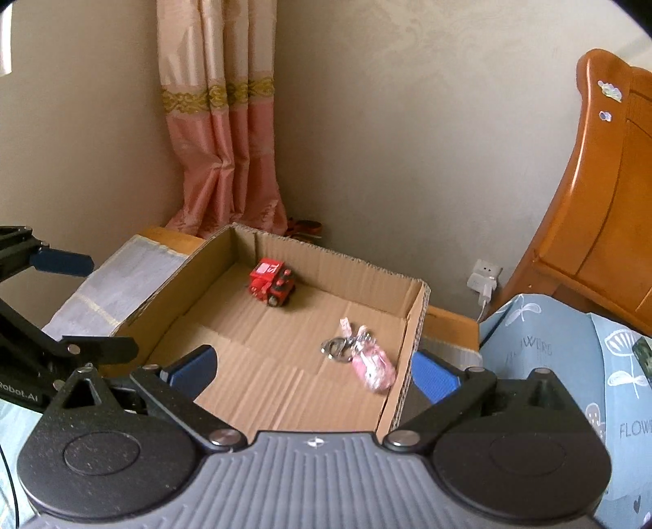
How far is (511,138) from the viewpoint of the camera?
57.0 cm

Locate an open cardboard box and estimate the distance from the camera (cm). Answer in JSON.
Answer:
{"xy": [416, 325], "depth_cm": 28.0}

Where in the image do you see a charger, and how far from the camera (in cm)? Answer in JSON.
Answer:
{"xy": [483, 280], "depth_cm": 81.6}

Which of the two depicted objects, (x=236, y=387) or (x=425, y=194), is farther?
(x=425, y=194)

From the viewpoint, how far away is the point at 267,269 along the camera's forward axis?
36.0 centimetres

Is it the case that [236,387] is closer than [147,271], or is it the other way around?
[236,387]

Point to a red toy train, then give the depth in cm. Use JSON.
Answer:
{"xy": [272, 282], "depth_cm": 34.8}

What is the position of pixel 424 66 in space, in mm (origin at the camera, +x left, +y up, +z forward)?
(-261, 509, 564)

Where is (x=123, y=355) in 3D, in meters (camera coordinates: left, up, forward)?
(0.110, -0.044, 0.145)

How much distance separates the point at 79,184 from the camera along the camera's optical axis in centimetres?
45.8

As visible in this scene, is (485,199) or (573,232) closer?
(573,232)

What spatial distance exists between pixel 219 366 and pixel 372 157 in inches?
27.22

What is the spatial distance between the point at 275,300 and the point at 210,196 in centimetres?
43.4

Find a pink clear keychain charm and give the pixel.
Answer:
(373, 364)

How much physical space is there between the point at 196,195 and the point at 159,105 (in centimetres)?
24.9

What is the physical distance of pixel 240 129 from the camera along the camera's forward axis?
59.1cm

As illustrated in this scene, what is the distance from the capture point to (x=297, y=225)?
976 millimetres

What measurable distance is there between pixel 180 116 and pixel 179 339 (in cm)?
48.9

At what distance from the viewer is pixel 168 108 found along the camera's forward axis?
1.740ft

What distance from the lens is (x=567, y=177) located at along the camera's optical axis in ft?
1.46

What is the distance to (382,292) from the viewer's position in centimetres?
34.7
